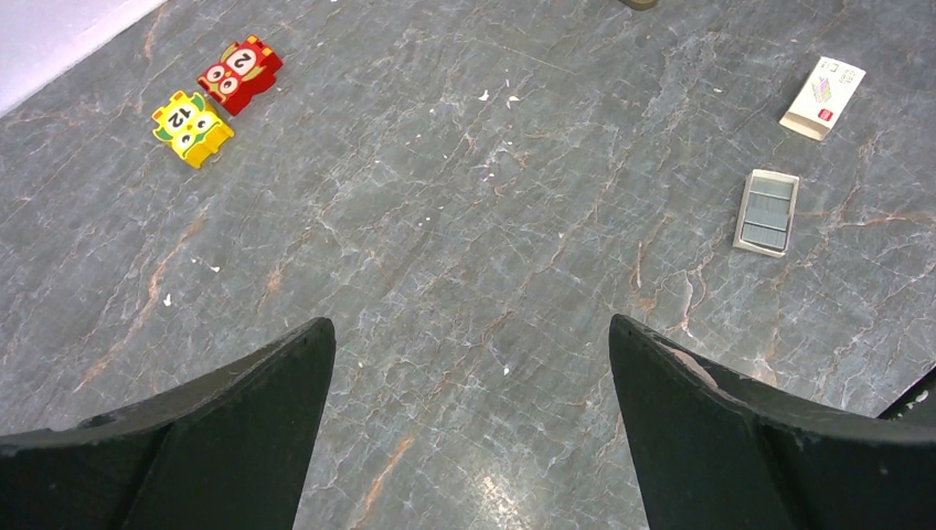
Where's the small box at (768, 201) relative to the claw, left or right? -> right
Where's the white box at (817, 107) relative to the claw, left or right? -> right
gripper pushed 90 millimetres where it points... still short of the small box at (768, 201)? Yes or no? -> yes
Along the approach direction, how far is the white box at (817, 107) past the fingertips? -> 0.213 metres
